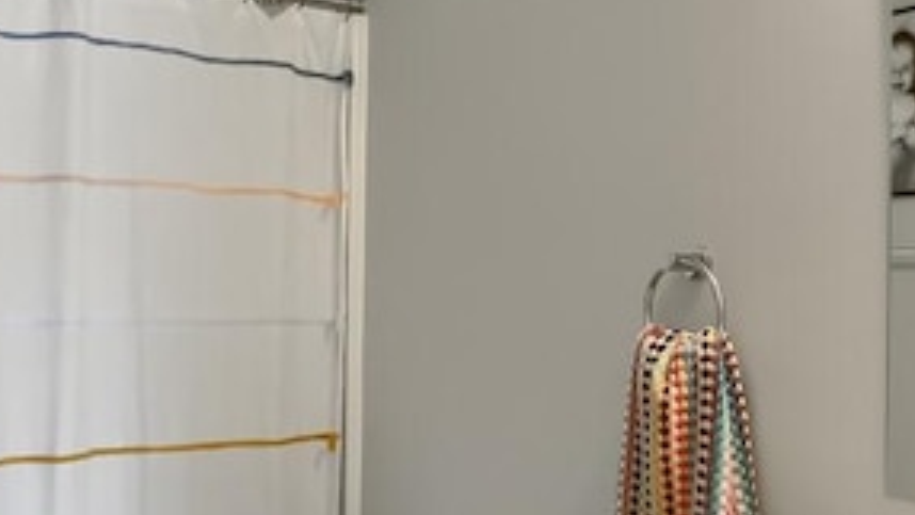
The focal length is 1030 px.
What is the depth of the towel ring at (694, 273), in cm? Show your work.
Edges: (642, 304), (727, 304)
Physical span ≈ 11.5 cm
Span in pixels = 727 - 642 = 85 px
Depth = focal length · physical span / span in pixels = 1030 · 11.5 / 85 = 139.4 cm
